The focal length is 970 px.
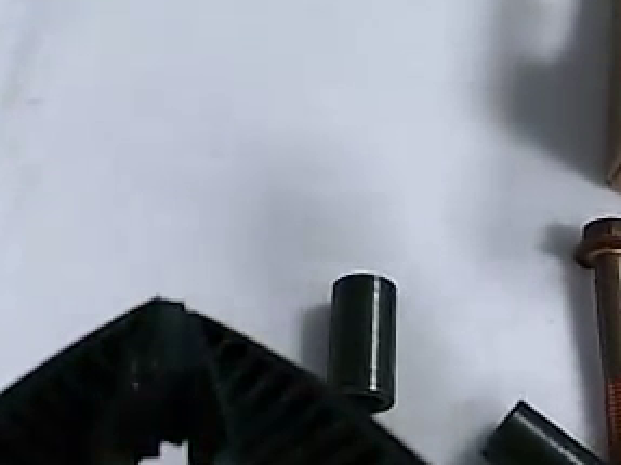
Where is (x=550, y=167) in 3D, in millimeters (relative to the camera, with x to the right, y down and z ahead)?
(77, -21, 323)

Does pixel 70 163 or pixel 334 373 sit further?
pixel 70 163

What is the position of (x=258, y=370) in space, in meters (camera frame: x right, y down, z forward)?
(-0.006, 0.017, 0.121)

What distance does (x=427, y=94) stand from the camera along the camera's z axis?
1.095ft

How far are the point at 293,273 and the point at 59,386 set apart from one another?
17.7cm

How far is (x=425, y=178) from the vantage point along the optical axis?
0.32 m

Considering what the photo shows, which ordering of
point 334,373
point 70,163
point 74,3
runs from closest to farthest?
point 334,373
point 70,163
point 74,3

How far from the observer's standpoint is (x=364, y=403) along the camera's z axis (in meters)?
0.27

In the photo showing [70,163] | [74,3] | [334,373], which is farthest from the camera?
[74,3]

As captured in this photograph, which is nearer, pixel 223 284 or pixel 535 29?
pixel 223 284

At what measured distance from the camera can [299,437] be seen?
0.11 m

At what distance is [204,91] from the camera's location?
1.059 feet

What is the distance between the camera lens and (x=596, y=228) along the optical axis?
295mm

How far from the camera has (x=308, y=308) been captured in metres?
0.28

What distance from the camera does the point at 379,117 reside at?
326 mm

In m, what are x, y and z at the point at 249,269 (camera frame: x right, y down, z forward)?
(-0.018, 0.011, 0.289)

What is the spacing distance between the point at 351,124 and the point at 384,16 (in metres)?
0.05

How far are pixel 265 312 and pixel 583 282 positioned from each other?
0.10m

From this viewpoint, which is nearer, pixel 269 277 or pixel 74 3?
pixel 269 277

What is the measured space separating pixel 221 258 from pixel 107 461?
0.18 meters

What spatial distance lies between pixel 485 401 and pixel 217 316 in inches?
3.06

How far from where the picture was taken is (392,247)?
29.9 cm

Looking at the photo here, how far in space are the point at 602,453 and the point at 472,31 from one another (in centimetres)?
15.5
